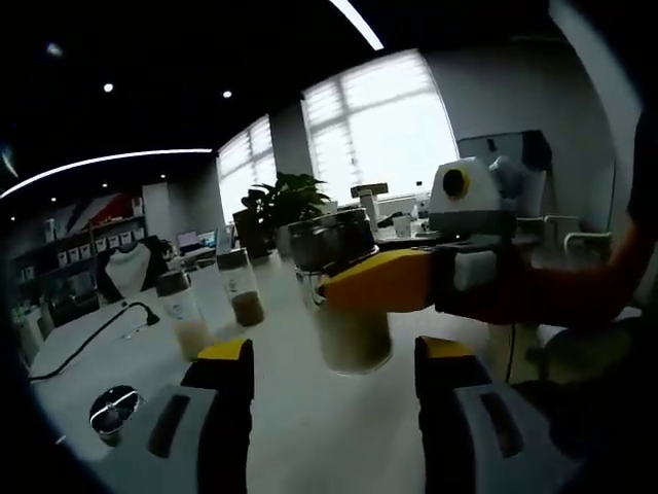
### How long is the silver lid at 332,239 from one end to the other in cm?
Roughly 4.1 centimetres at its longest.

### What gripper opening do I need for the silver lid at 332,239 in cm?
Looks like 2.4 centimetres.

### What's the depth to the silver lid at 332,239 in cm?
Close to 10.2 centimetres.

### How far off is the potted plant at 284,203 from whoever took this picture in cm?
I'd say 88.5 centimetres.

